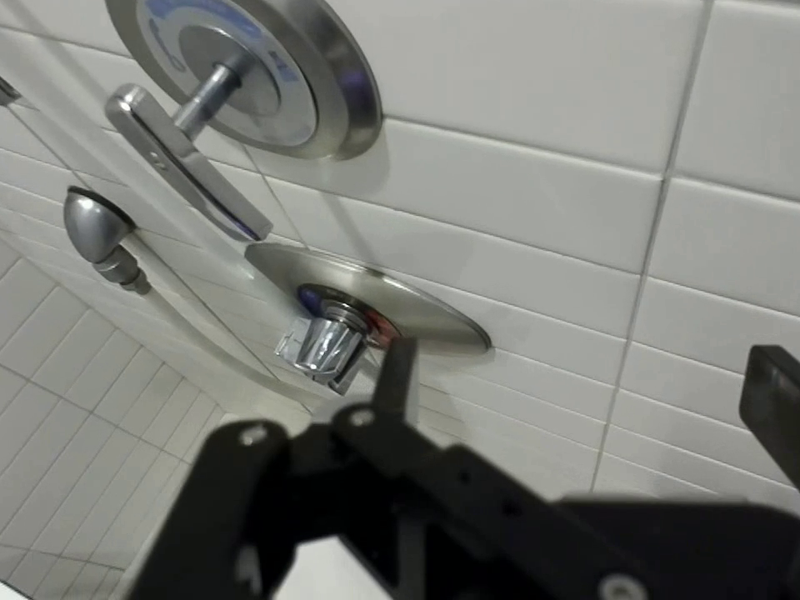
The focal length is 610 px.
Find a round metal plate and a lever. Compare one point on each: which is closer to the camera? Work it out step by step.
Round metal plate: at (316, 276), depth ≈ 44.3 cm
Lever: at (160, 136), depth ≈ 25.3 cm
Compare the depths: 25.3 < 44.3
Answer: lever
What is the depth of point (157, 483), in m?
1.288
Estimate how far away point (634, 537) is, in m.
0.088
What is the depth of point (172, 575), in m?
0.077
